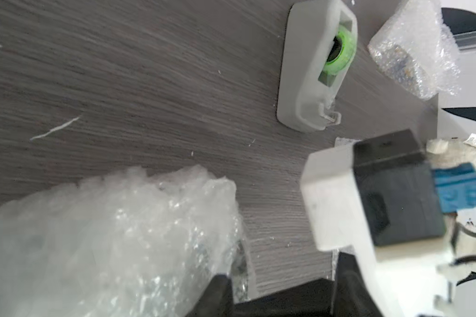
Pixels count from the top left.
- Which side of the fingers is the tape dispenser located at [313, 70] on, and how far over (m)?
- 0.033 m to the right
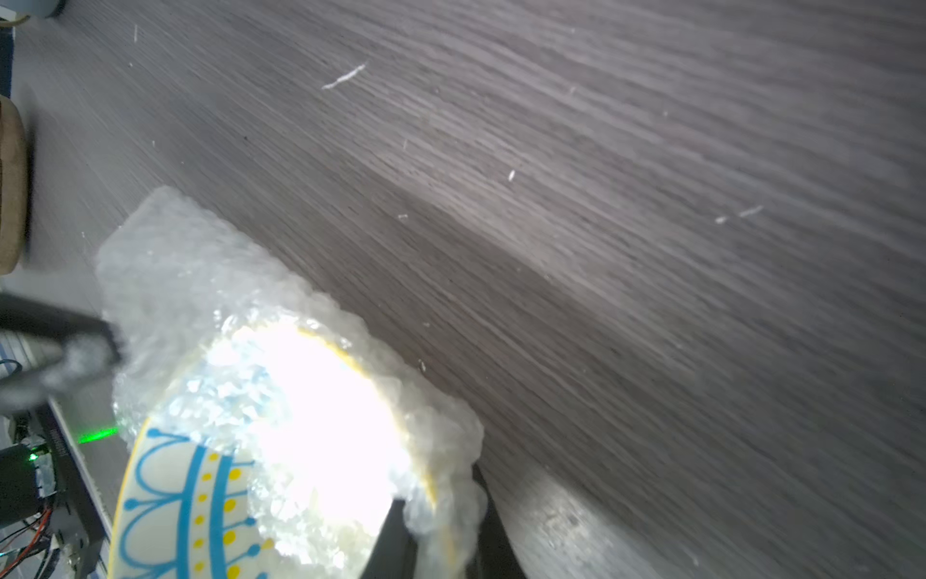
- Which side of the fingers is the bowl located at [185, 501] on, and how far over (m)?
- 0.099 m to the left
